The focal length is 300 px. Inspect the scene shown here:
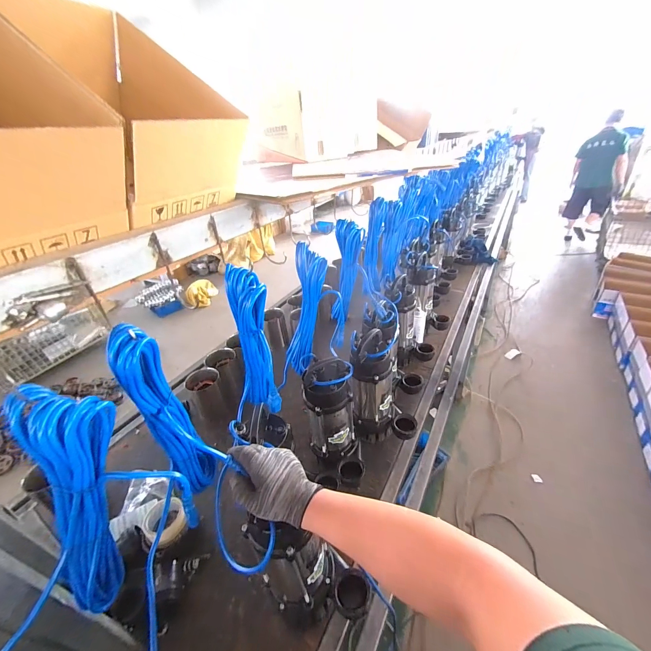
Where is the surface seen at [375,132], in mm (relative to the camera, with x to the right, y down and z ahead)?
(190, -727, 1126)

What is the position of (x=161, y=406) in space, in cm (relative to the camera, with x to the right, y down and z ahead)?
(-25.0, 12.3, 45.6)

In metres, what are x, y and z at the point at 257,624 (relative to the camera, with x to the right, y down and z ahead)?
(-0.148, 0.649, 0.648)

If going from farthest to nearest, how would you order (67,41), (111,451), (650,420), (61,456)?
(650,420) → (111,451) → (67,41) → (61,456)

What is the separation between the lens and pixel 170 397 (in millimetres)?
475

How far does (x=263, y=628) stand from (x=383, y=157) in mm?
1495

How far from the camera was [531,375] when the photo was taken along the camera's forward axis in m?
2.31

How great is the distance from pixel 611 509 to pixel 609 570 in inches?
12.45

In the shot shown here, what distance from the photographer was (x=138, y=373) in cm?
40.9

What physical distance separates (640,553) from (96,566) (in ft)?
7.10

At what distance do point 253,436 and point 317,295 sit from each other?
365 mm

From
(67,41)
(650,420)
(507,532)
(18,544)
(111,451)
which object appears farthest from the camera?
(650,420)

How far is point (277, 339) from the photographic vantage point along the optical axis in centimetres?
146.3

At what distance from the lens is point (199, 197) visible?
515 millimetres

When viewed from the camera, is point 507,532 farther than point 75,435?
Yes

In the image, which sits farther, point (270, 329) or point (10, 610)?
point (270, 329)

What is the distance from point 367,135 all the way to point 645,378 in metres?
2.32

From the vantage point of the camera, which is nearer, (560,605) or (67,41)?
(560,605)

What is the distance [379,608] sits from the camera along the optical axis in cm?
63.9

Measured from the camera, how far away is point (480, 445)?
189.1 centimetres

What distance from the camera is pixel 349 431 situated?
0.86m

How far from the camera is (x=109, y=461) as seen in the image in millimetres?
1019

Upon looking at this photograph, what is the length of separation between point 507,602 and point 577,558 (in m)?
1.90
